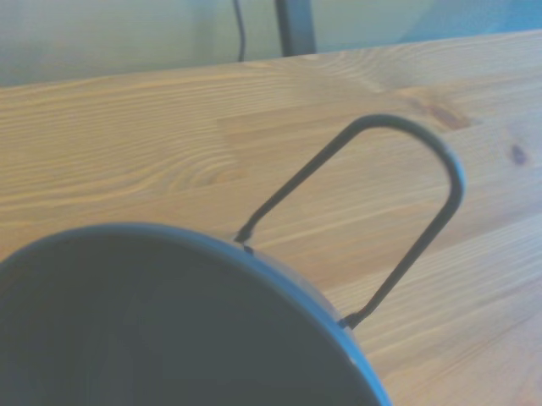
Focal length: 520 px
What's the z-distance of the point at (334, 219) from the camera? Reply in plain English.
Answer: The point at (334, 219) sits about 31.5 centimetres away.
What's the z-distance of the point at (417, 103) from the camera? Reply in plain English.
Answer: The point at (417, 103) sits about 38.7 centimetres away.
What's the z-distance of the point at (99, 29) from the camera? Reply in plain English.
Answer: The point at (99, 29) sits about 64.5 centimetres away.
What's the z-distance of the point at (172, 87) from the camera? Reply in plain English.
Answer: The point at (172, 87) sits about 32.1 centimetres away.
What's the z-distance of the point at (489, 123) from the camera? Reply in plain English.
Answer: The point at (489, 123) sits about 40.3 centimetres away.
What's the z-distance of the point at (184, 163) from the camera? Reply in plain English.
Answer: The point at (184, 163) sits about 29.9 centimetres away.
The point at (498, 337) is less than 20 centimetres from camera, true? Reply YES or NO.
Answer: NO.
